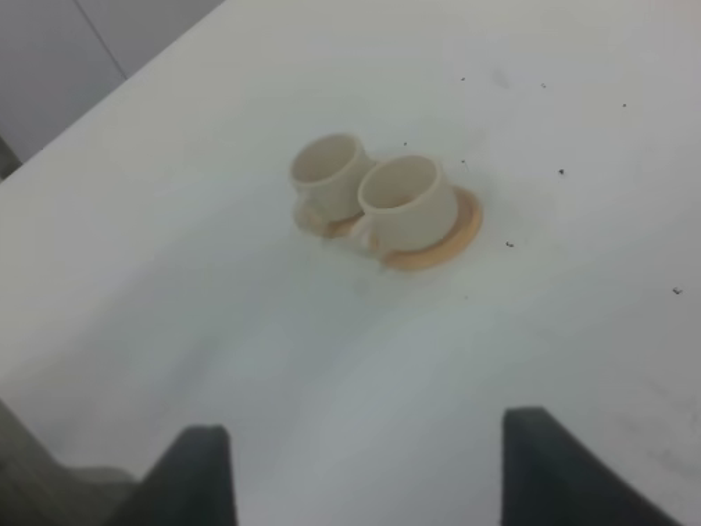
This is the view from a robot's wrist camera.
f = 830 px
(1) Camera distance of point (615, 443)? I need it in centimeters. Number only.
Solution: 38.8
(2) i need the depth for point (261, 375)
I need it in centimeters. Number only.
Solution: 51.0
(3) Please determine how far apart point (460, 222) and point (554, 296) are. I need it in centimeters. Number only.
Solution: 8.3
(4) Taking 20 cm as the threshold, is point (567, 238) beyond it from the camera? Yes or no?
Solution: yes
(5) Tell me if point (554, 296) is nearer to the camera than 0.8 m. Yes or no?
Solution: yes
